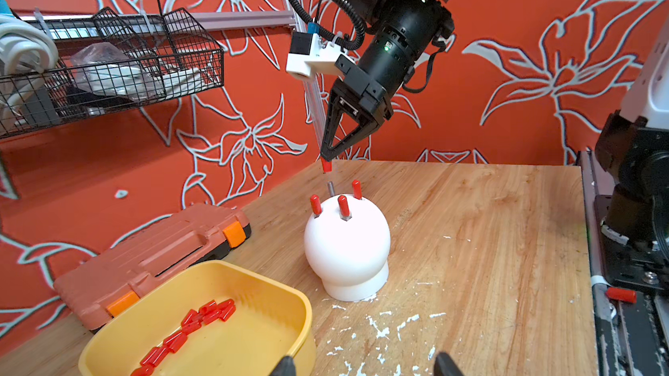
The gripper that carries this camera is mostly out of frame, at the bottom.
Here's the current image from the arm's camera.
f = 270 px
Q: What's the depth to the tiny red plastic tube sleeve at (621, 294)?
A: That's 0.294 metres.
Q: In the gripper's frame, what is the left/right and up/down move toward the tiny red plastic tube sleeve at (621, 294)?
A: To line the gripper up with the tiny red plastic tube sleeve at (621, 294) in its own frame, it should move 0.285 metres to the right and 0.119 metres down.
